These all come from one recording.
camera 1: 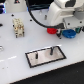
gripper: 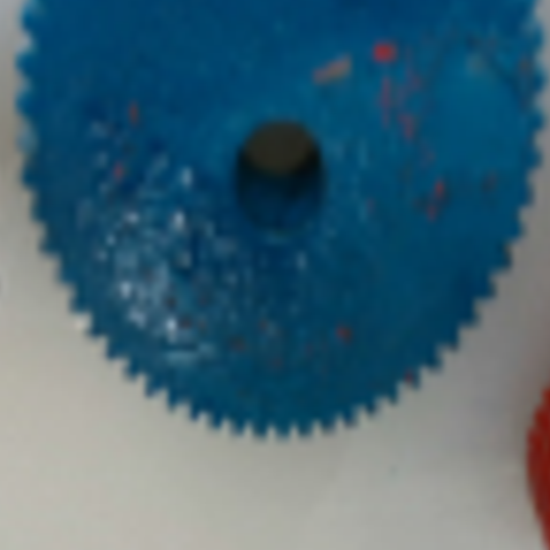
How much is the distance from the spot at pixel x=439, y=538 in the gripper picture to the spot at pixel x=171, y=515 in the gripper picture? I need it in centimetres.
Roughly 18.5 cm.
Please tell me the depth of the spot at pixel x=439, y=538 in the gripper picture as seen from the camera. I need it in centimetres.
The depth is 36.1 cm.
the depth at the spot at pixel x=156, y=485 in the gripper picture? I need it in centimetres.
Around 36.7 cm.
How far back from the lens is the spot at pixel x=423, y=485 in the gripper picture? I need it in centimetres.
Close to 34.9 cm.
